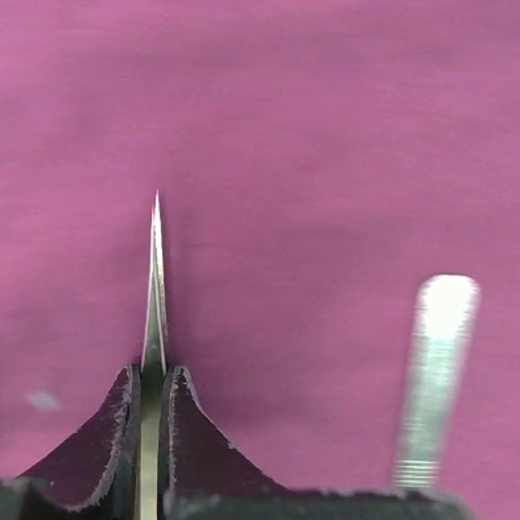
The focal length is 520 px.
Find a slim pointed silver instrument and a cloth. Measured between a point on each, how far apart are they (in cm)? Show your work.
Slim pointed silver instrument: at (448, 298), depth: about 13.5 cm
Cloth: at (351, 133), depth: about 12.1 cm
Gap in the image plane: about 4.9 cm
Depth gap = 13.5 - 12.1 = 1.4 cm
Straight-line distance = sqrt(gap in the image plane^2 + depth gap^2) = sqrt(4.9^2 + 1.4^2) = 5.1 cm
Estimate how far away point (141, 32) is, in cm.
11.7
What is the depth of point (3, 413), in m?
0.17
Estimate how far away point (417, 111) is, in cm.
11.7
